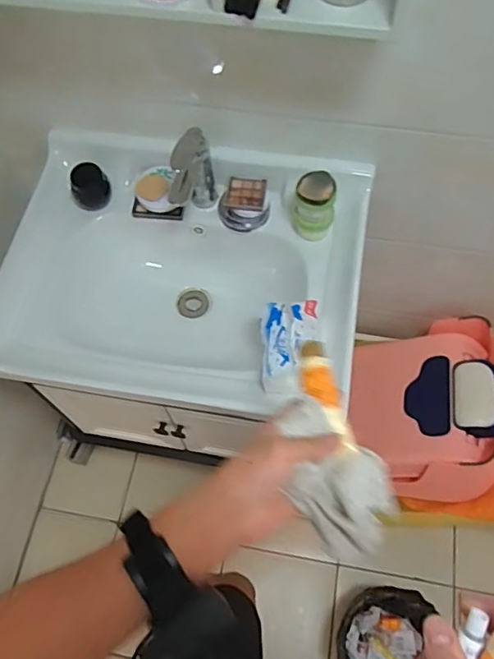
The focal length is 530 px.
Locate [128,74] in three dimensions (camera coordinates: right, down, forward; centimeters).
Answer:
(-21.1, -45.3, 94.1)

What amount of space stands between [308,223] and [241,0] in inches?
15.04

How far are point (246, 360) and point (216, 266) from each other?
0.19 metres

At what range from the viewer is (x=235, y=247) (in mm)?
1018

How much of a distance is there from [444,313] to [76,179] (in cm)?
88.9

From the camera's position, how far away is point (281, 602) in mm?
1386

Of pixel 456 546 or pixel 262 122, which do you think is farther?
pixel 456 546

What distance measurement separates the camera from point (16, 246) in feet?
3.02

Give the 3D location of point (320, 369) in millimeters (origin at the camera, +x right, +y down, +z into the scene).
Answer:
(71, 38, 509)

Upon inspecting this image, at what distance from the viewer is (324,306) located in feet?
2.90

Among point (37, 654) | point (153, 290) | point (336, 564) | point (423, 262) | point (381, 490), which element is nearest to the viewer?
point (37, 654)

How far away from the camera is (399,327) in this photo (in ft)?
4.39

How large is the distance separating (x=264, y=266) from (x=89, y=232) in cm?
33.1

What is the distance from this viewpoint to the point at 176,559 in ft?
1.35

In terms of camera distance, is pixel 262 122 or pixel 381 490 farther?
pixel 262 122

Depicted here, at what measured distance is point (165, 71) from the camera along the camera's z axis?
937 millimetres

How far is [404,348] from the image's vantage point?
52.65 inches

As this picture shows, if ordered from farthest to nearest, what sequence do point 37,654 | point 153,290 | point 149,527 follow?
point 153,290, point 149,527, point 37,654

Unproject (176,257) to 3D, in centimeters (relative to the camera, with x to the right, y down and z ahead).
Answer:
(-13.6, -13.9, 102.4)

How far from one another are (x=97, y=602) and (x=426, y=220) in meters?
1.04

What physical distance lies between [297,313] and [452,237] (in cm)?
57.1

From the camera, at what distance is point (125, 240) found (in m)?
1.00
